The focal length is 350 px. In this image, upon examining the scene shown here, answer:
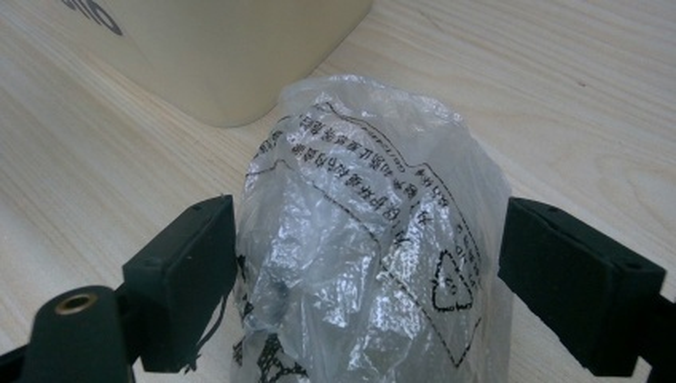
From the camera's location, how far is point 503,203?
142 mm

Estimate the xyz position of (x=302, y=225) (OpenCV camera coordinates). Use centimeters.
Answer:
(-0.8, 0.8, 8.1)

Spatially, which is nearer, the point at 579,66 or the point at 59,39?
the point at 579,66

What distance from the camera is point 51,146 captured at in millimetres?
173

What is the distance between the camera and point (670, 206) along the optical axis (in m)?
0.150

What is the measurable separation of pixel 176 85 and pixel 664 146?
0.230m

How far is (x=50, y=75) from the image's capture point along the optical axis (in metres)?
0.195

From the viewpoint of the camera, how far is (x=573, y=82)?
184 millimetres

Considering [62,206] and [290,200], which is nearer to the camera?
[290,200]

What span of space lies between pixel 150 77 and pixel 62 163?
6.0 centimetres

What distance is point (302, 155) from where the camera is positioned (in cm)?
9.0

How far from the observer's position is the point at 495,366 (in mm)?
121

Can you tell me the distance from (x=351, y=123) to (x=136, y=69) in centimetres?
13.0

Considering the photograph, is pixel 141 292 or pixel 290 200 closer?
pixel 141 292

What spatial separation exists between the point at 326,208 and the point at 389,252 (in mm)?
18

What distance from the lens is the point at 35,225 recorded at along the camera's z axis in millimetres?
153

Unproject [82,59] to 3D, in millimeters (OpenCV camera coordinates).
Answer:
(-149, -77, 201)
